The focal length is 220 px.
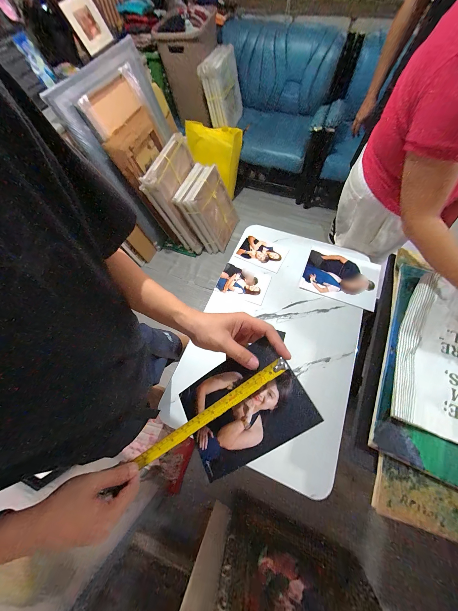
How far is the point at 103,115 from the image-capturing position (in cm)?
122.1

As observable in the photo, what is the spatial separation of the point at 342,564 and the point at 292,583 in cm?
23.8

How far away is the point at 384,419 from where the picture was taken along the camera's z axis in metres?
0.481

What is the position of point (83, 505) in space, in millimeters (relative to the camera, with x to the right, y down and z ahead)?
(-180, 247, 266)

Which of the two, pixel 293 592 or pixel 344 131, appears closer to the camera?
pixel 293 592

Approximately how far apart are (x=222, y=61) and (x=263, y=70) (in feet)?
2.631

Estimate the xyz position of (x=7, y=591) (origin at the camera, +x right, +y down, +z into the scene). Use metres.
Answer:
(-0.535, 0.690, 0.522)

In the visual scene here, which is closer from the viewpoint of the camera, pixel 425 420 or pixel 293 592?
pixel 425 420

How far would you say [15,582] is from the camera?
0.539 metres

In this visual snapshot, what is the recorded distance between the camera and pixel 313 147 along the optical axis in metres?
1.541

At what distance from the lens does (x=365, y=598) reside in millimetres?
738

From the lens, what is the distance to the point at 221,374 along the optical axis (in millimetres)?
320

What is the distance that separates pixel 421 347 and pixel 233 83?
194.7 centimetres

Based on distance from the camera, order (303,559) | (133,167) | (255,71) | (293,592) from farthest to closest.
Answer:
(255,71)
(133,167)
(303,559)
(293,592)

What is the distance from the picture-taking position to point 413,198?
602mm

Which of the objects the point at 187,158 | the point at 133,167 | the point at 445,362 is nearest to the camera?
the point at 445,362

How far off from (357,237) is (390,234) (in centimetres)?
11.9

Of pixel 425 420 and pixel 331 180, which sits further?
pixel 331 180

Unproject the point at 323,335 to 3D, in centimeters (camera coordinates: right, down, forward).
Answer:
(30.3, 9.6, 68.9)

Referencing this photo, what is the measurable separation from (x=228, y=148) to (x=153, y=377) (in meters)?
1.691

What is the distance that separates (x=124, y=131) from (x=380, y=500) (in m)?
1.885

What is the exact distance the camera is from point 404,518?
435mm

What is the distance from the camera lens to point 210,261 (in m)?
1.607
